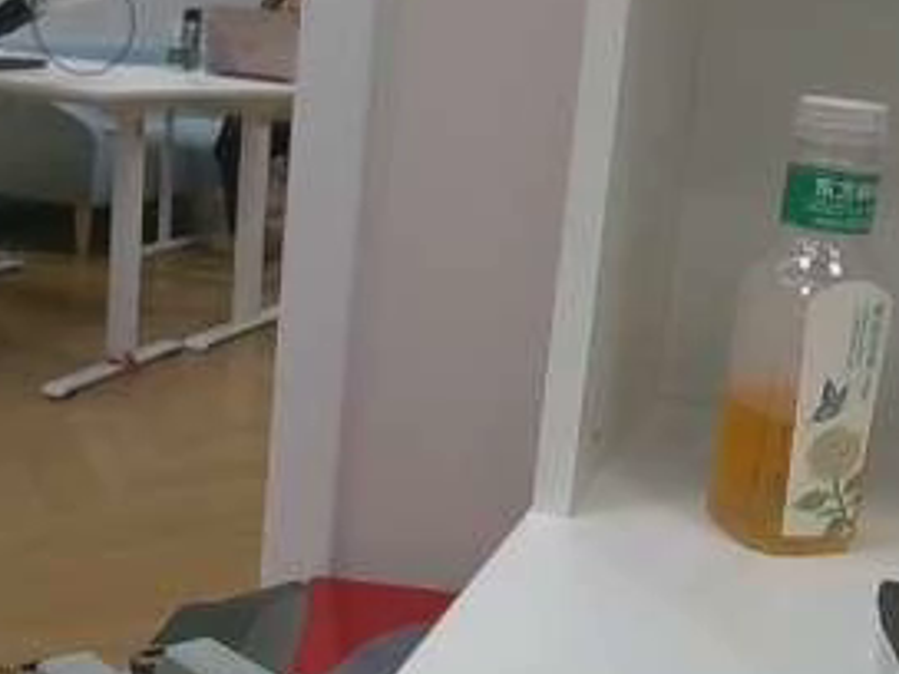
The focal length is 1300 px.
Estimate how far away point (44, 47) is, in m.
3.446
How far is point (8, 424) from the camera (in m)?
2.870
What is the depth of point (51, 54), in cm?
346.5
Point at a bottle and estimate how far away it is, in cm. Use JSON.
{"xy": [814, 312], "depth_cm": 55.8}
